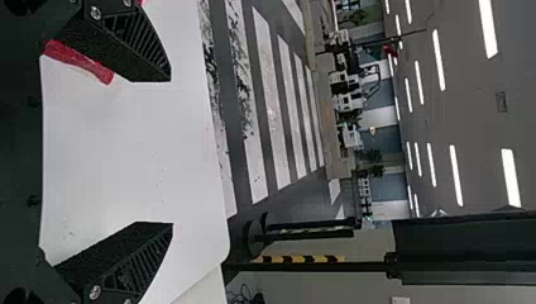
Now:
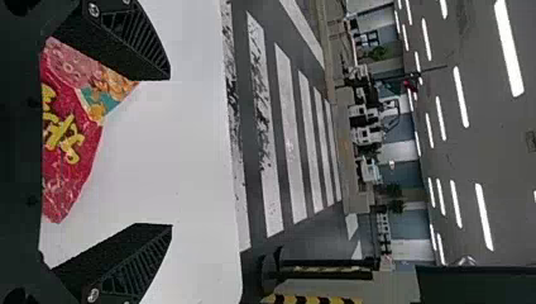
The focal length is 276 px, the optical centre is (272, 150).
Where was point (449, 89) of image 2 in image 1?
[428, 53]
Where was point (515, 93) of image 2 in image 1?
[489, 54]
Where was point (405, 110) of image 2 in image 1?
[385, 76]
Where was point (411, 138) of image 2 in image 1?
[391, 104]
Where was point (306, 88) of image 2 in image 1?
[286, 53]
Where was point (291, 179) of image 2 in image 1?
[274, 146]
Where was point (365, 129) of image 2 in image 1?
[347, 96]
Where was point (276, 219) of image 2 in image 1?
[260, 186]
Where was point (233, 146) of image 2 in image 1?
[214, 114]
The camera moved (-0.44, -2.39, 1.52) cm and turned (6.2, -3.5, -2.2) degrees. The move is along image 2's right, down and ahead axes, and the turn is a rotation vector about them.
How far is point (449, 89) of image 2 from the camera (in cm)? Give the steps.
Same point in image 1: (428, 53)
Lens distortion: small
Corrected for the turn = (428, 53) rotated by (-6.2, 3.5, 2.2) degrees = (449, 89)
Disparity in x = 449 − 449 = 0 px, too small to triangulate
Depth by eye ≈ 644.9 cm
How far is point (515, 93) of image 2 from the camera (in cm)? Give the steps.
Same point in image 1: (489, 54)
Lens distortion: small
Corrected for the turn = (489, 54) rotated by (-6.2, 3.5, 2.2) degrees = (514, 91)
Disparity in y = 91 − 93 = -2 px, too small to triangulate
Depth by eye ≈ 336.4 cm
